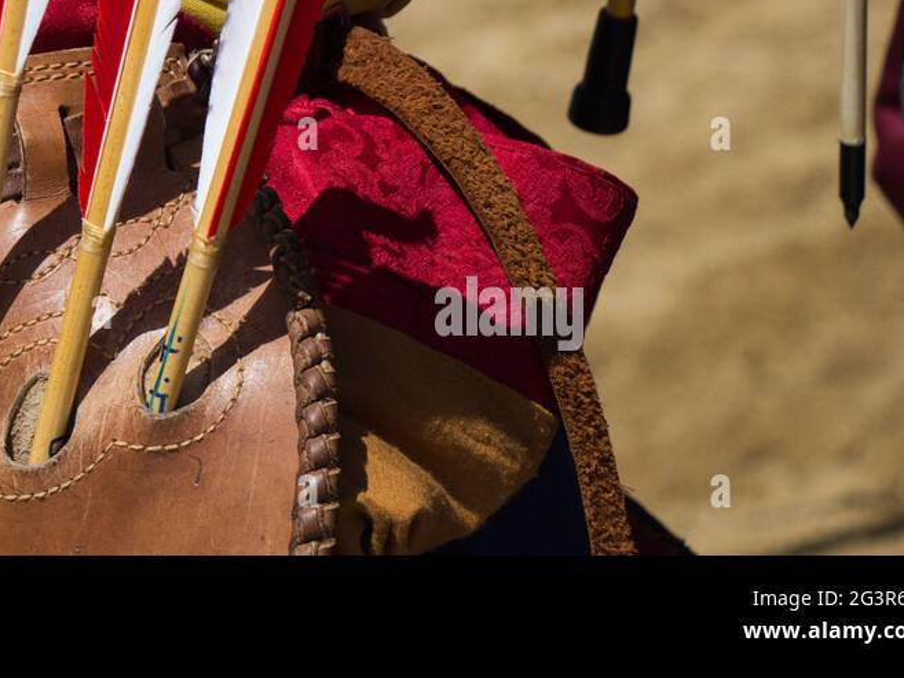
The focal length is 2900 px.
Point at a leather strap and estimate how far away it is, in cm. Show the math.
Location: (513, 253)
Opposite edges: (359, 28), (635, 553)
Span in pixels = √((635 - 359)² + (553 - 28)²) = 593 px
Actual span ≈ 20.8 cm
Depth = focal length × actual span / span in pixels = 2900 × 20.8 / 593 = 101.7 cm
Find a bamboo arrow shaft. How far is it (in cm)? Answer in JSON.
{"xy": [3, 81], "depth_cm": 94.3}
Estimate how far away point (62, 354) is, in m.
0.94
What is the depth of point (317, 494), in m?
0.92
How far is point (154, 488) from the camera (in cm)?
93.5
